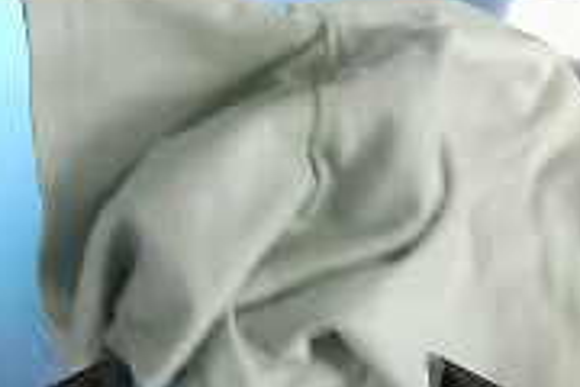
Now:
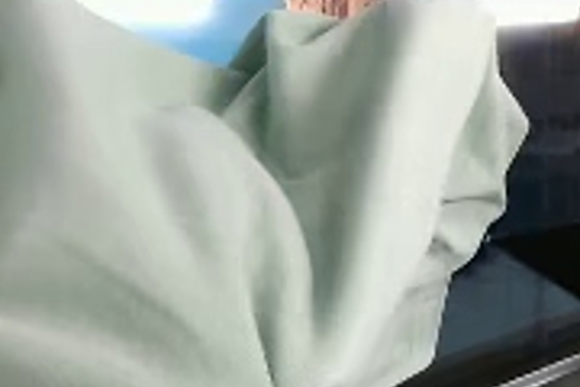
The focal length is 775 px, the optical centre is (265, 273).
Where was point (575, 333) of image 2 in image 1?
out of view
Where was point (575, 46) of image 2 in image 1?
out of view
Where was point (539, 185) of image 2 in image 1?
out of view
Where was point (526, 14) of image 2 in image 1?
out of view
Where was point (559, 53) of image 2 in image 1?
out of view
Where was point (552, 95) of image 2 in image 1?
out of view
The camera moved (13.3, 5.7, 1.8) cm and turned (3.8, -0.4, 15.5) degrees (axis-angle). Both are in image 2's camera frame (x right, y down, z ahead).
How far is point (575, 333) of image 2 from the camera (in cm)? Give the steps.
Same point in image 1: out of view, so can't triangulate
Estimated depth ≈ 58.6 cm
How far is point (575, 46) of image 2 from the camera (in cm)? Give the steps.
Same point in image 1: out of view, so can't triangulate
Estimated depth ≈ 52.5 cm
